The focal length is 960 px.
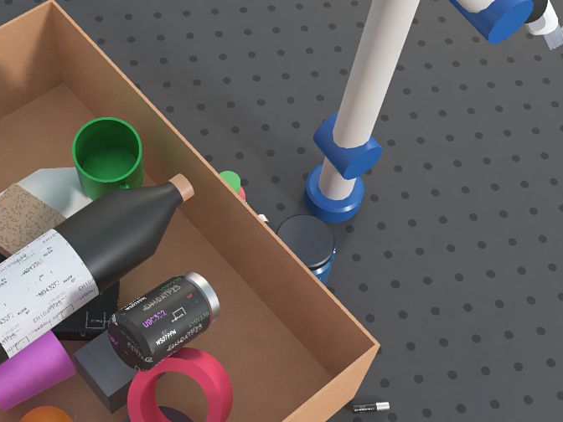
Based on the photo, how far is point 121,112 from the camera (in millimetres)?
1233

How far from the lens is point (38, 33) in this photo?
123.1cm

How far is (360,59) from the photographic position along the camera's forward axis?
103.3 cm

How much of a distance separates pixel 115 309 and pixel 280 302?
0.20m

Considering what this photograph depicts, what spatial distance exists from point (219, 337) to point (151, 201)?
220 millimetres

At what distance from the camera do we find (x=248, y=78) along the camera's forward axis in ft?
4.56

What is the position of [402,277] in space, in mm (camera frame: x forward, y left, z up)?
(1254, -157, -87)

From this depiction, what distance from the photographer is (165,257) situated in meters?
1.23

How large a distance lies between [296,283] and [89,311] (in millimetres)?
258

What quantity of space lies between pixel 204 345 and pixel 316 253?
0.18 m

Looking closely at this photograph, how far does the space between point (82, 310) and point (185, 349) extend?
174 millimetres

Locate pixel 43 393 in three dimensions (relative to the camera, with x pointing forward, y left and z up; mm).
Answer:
(1124, 279, -215)

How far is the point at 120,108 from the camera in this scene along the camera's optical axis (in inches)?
48.28

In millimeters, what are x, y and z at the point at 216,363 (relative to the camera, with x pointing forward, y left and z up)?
(1044, 71, -166)

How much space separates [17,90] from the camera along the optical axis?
128.8 cm

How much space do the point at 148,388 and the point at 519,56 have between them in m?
0.78

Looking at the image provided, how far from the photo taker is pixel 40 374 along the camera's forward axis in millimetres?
1068

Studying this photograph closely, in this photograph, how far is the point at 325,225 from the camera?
45.76 inches
